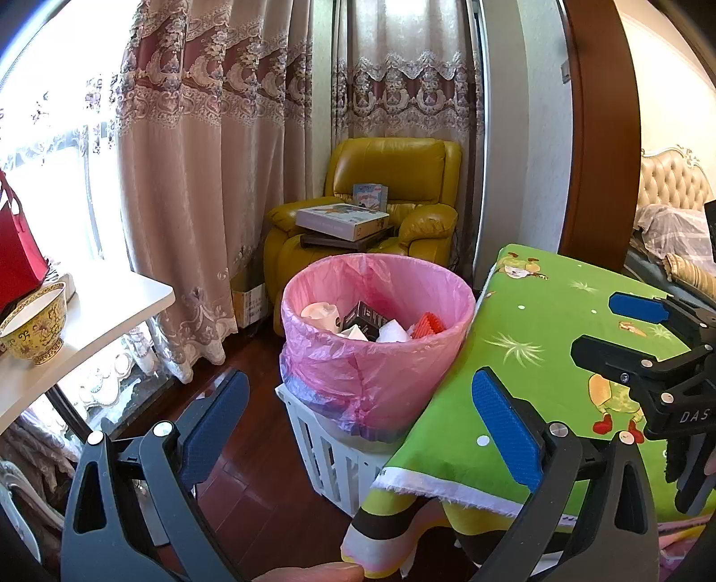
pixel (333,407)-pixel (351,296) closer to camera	Pixel (333,407)
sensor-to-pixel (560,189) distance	0.758 m
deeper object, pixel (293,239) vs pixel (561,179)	Pixel (293,239)
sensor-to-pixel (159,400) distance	0.900 m
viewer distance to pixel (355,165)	1.594 m
